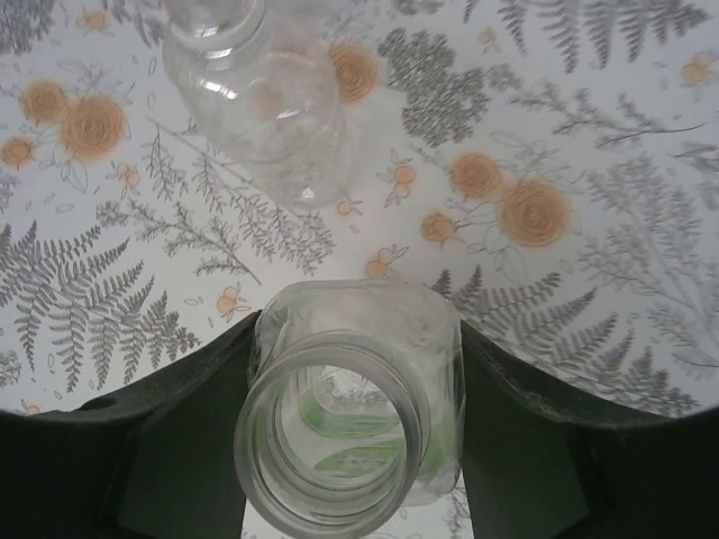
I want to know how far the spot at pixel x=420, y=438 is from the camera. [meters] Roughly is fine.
0.11 m
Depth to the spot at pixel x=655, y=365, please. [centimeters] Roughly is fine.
25 cm
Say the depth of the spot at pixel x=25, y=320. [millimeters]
283 mm
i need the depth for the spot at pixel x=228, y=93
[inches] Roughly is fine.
6 in
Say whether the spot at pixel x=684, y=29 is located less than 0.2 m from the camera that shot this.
No
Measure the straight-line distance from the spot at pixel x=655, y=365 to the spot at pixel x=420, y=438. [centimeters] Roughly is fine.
20 cm
